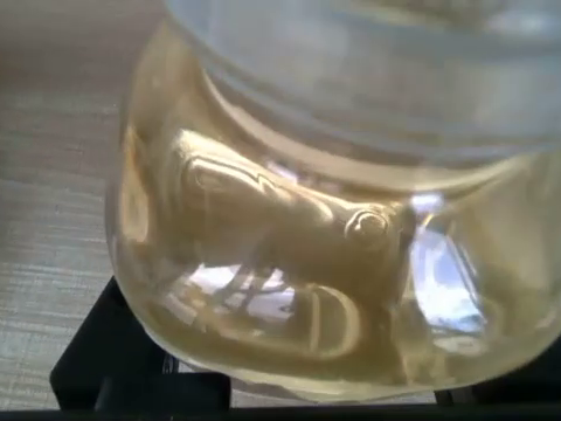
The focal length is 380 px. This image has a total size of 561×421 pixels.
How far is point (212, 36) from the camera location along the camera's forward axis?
0.23 metres

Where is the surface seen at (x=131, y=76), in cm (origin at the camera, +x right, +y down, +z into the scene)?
(-9.3, -8.3, 22.9)

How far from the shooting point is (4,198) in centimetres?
18.7

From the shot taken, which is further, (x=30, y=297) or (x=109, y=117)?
(x=109, y=117)

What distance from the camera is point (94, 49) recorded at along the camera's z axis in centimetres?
24.2

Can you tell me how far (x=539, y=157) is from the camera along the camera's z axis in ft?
0.71

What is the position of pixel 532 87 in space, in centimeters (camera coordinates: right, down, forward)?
(15.9, -7.8, 24.9)

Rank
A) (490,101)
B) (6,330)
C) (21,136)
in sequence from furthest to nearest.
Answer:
(490,101) → (21,136) → (6,330)

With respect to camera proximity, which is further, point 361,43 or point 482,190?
point 361,43

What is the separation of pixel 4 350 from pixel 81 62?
0.576 feet

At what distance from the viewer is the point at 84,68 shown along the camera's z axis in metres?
0.23

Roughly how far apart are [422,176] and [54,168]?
0.19 m

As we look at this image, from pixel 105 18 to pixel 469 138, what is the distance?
0.25 meters

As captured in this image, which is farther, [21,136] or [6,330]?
[21,136]

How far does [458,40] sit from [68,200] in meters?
0.26

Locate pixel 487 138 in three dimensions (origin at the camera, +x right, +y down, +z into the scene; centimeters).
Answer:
(11.8, -4.1, 22.2)

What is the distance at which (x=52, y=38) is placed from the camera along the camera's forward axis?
9.54 inches

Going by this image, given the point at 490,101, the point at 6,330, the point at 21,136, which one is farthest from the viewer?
the point at 490,101

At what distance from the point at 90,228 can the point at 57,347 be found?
0.06 metres

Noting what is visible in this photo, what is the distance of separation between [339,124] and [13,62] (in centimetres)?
20.9

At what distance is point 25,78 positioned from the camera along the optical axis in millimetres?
223

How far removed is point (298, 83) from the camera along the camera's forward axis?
231mm

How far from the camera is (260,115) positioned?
20.6 cm
